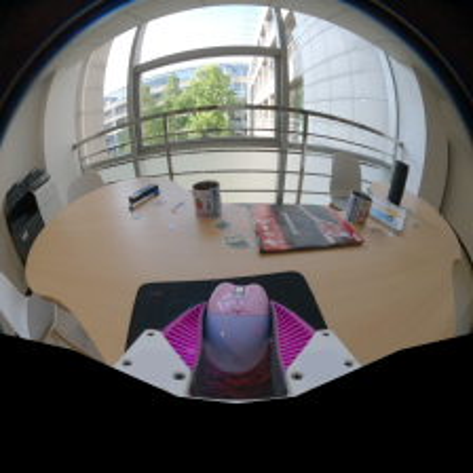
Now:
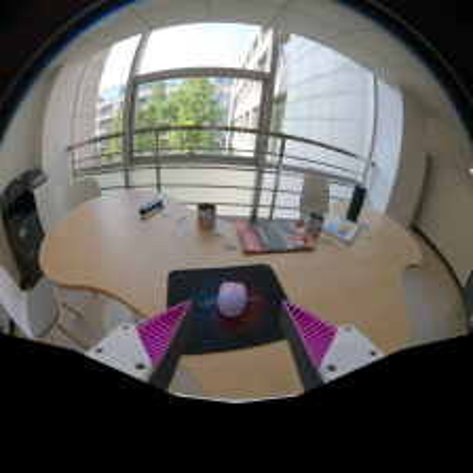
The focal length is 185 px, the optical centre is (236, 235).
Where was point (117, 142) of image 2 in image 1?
[124, 133]
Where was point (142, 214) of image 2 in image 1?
[131, 203]
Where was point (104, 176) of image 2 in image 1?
[113, 169]
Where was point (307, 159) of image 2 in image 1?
[333, 138]
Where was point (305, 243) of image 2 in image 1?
[350, 235]
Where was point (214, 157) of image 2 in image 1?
[230, 139]
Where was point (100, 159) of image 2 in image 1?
[107, 153]
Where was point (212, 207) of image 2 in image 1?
[214, 186]
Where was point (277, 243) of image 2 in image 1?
[312, 236]
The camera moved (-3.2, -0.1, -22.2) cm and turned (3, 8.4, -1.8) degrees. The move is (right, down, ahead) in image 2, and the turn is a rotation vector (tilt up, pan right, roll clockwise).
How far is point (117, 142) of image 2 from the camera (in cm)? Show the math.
In image 1: (124, 133)
Lens distortion: too large to triangulate
Estimated depth ≈ 157.4 cm
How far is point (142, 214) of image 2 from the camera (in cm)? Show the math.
In image 1: (131, 203)
Lens distortion: too large to triangulate
Estimated depth ≈ 73.1 cm
